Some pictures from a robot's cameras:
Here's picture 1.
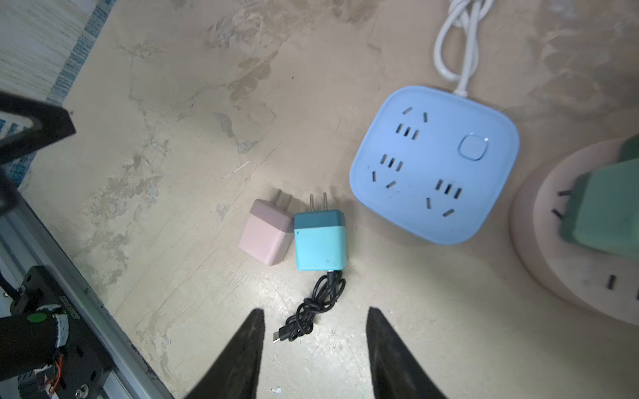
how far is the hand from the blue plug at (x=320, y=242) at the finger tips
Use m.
0.088

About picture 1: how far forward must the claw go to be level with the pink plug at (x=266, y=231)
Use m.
0.101

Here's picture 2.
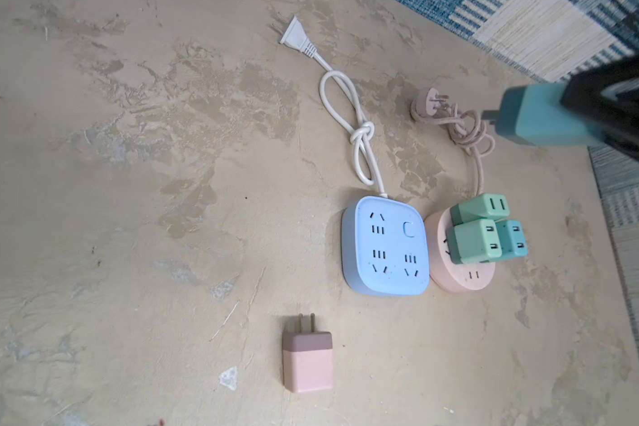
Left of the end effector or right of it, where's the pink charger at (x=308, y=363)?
right

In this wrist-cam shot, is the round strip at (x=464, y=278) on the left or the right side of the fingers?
right

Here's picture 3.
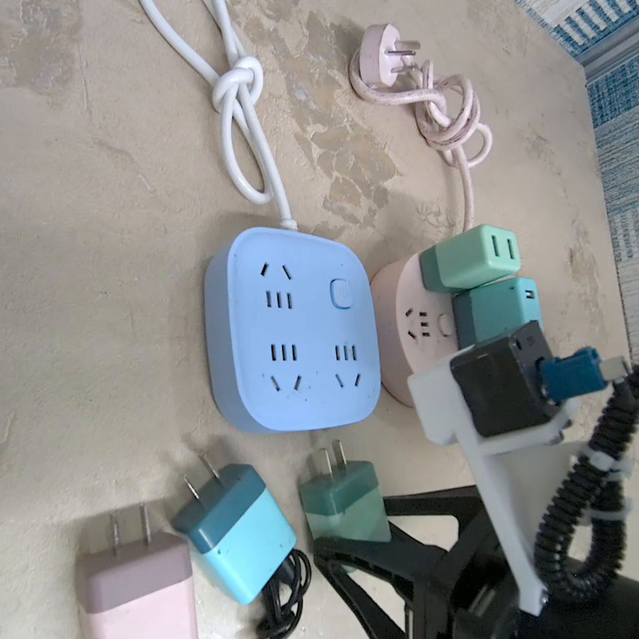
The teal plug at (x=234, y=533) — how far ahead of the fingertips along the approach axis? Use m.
0.082

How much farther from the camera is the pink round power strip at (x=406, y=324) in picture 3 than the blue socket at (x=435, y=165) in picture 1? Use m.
0.115

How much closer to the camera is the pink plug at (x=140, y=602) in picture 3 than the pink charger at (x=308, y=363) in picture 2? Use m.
0.094

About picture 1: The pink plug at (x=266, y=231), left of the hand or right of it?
left

